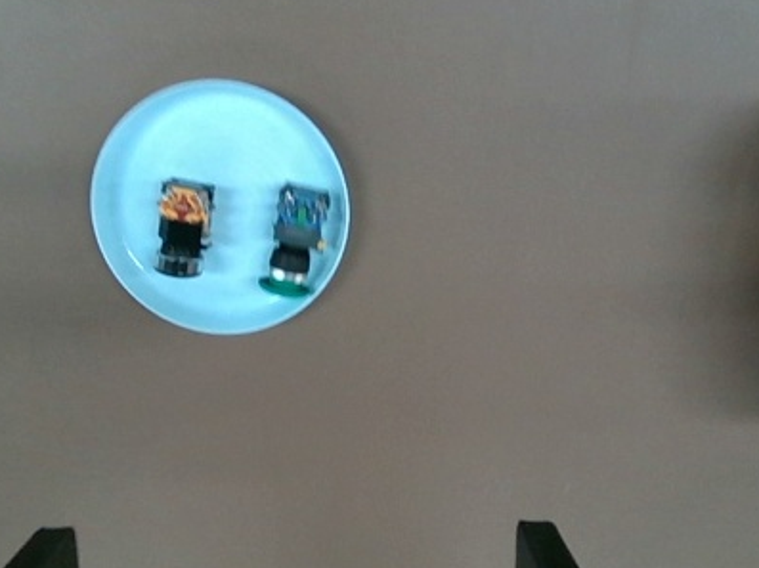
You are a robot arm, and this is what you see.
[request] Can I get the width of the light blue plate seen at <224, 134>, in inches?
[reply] Around 7.2 inches across.
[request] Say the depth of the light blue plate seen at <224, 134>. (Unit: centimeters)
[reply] About 52.7 centimeters.
